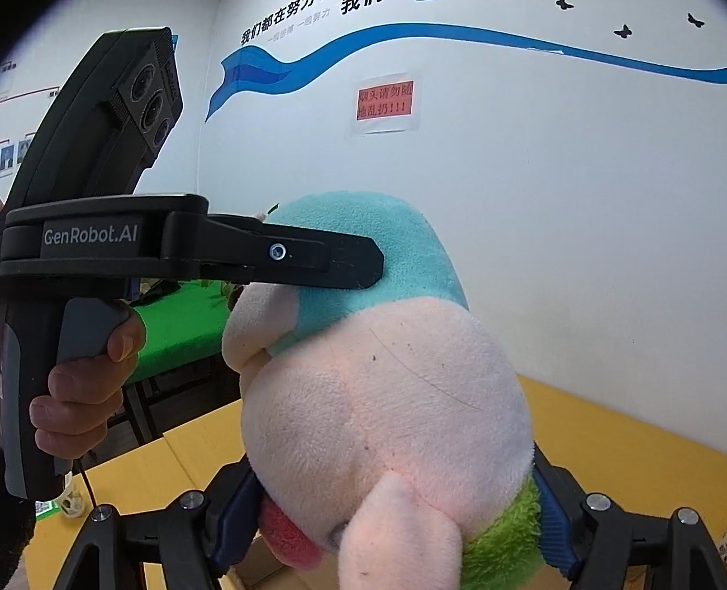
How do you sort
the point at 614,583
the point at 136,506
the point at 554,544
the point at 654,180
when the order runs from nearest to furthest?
the point at 614,583 < the point at 554,544 < the point at 136,506 < the point at 654,180

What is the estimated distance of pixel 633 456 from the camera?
45.1 cm

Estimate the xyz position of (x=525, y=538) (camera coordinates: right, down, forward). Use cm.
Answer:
(4.6, 6.9, 7.2)

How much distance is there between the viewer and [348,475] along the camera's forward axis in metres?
0.08

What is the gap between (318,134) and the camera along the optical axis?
117.1 centimetres

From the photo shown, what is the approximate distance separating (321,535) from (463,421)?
0.171 ft

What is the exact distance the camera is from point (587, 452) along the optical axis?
1.607 feet

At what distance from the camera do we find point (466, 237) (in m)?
0.92

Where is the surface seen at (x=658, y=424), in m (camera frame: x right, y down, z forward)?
(0.760, 0.313, 0.594)

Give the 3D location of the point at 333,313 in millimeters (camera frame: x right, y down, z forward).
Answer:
(-9, 5, 102)

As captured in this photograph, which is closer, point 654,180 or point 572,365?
point 654,180

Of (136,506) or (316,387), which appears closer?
(316,387)

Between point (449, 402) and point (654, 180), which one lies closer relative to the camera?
point (449, 402)

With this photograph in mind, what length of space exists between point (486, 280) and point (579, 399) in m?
0.41

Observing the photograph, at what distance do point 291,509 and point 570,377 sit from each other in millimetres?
905

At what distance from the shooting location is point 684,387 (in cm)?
54.6

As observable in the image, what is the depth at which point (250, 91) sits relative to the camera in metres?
1.41

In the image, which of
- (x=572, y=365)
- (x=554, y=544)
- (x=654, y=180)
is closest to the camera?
(x=554, y=544)

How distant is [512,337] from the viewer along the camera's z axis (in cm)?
88.8

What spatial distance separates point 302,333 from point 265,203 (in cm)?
149.6

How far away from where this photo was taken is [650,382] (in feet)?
2.02

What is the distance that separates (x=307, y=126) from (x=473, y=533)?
136.0cm
